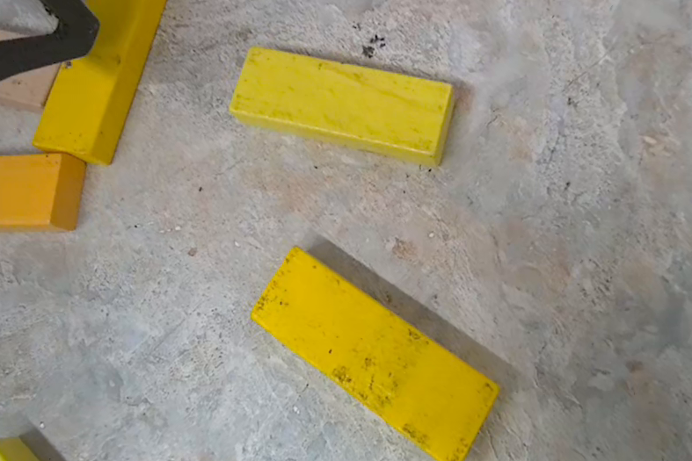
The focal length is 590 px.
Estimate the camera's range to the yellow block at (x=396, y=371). 20.9cm
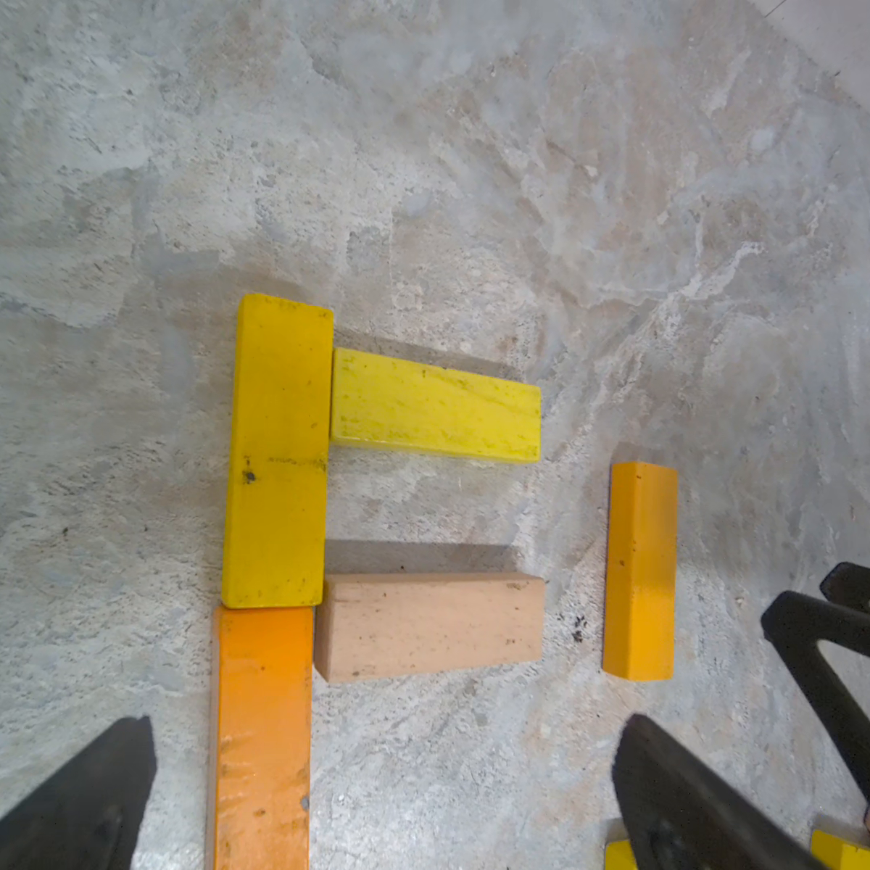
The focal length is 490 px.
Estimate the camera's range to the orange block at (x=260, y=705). 14.3cm
